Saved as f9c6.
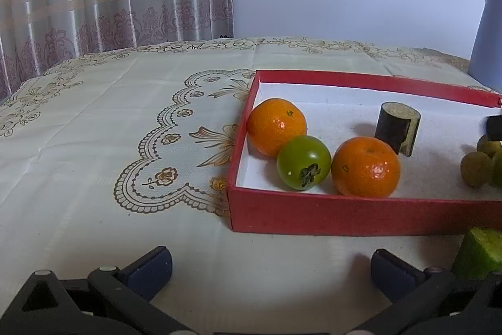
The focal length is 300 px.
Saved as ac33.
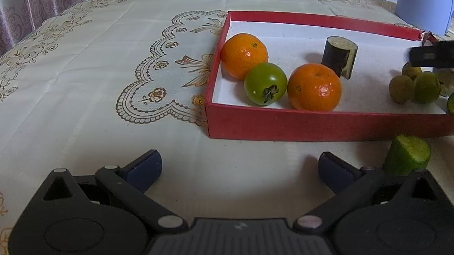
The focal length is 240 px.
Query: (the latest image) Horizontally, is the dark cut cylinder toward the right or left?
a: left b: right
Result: b
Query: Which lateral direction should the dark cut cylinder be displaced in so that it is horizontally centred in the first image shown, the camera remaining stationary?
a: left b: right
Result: a
